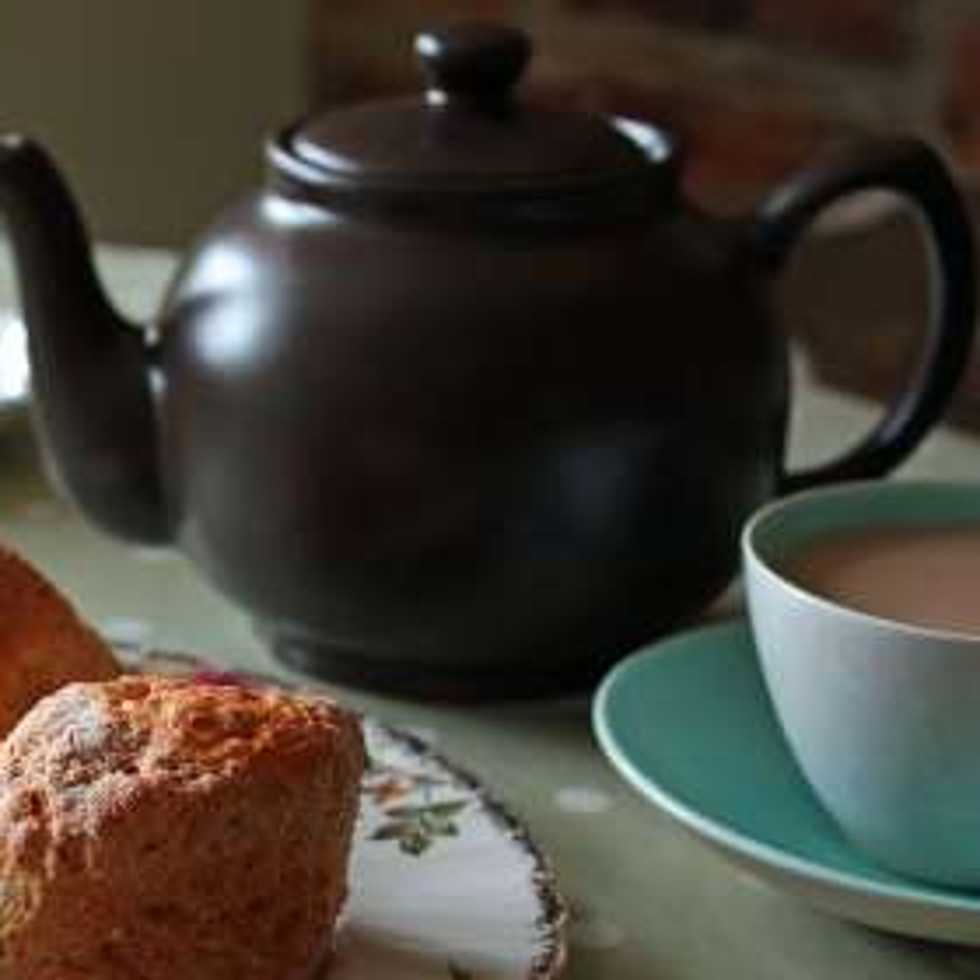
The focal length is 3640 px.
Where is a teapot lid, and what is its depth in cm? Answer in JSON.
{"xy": [470, 134], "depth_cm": 81.6}
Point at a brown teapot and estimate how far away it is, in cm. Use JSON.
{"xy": [456, 376], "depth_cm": 79.5}
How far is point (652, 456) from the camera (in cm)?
80.5
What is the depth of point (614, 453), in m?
0.801
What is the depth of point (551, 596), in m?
0.808
